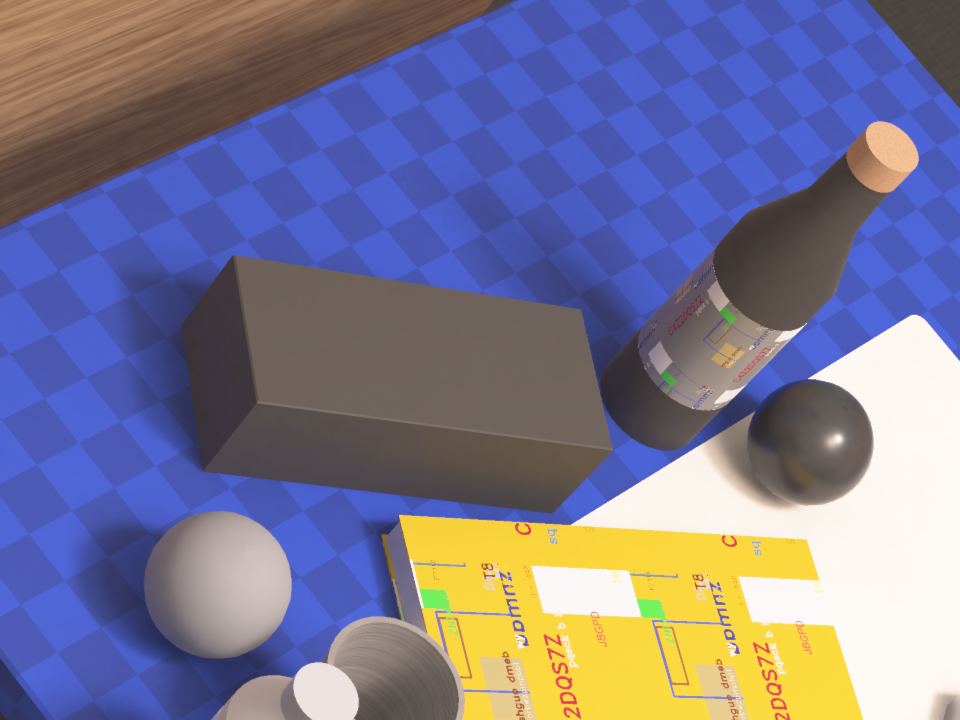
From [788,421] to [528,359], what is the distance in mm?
161

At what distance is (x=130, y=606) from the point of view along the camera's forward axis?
1463 mm

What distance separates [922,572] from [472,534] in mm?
295

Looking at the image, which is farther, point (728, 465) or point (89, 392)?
point (728, 465)

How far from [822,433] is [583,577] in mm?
164

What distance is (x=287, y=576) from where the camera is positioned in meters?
1.442

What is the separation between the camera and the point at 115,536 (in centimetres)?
148.1

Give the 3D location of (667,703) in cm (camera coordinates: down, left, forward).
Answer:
(16.7, -9.1, 155.8)

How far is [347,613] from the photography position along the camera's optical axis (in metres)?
1.521

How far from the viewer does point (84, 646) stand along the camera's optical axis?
1438mm

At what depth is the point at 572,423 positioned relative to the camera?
5.157ft

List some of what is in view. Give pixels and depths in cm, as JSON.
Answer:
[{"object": "bottle", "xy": [749, 296], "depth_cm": 158.8}]

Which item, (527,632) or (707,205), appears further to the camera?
(707,205)

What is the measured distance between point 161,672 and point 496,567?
188mm

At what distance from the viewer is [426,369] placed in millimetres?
1545

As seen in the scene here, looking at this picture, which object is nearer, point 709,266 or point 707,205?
point 709,266

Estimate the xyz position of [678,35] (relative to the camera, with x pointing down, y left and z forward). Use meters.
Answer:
(-0.190, -0.116, 1.880)

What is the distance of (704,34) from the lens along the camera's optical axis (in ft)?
6.207
